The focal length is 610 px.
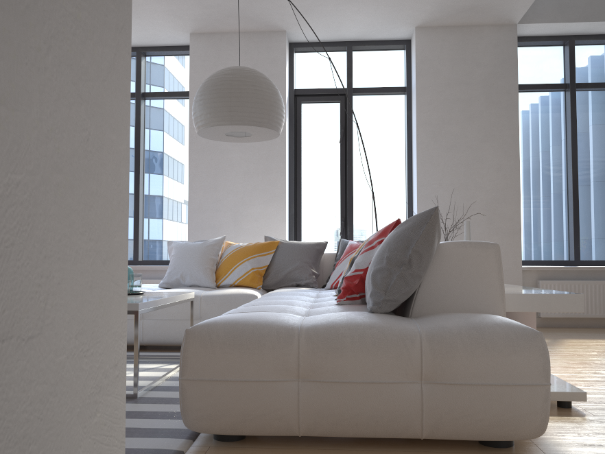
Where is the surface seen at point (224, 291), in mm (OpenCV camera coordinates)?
(-560, 461, 4362)

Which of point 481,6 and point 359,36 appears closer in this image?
point 481,6

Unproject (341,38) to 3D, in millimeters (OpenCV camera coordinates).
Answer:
(415, -1992, 6428)

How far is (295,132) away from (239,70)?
285 centimetres

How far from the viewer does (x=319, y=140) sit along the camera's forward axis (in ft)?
21.6

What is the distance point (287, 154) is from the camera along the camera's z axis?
6.34 m

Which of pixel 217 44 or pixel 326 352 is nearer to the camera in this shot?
pixel 326 352

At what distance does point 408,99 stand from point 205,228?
2520 millimetres

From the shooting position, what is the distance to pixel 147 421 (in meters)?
2.37

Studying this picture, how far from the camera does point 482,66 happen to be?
6077 mm

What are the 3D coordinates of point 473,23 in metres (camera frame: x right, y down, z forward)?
(1.69, -2.01, 6.06)

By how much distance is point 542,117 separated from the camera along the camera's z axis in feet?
21.2

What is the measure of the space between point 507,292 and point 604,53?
15.8 feet

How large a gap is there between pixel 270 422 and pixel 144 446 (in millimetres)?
434

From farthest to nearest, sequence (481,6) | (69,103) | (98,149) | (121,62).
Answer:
(481,6), (121,62), (98,149), (69,103)

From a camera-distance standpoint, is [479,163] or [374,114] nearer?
[479,163]

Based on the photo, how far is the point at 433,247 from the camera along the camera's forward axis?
95.3 inches

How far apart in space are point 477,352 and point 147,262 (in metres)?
5.02

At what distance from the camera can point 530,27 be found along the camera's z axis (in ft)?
20.3

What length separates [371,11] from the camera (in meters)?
5.75

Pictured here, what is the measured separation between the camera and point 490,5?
5643mm

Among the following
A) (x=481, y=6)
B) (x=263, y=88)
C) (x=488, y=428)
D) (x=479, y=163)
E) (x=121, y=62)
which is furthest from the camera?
(x=479, y=163)

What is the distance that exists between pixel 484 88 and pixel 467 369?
4.62 m
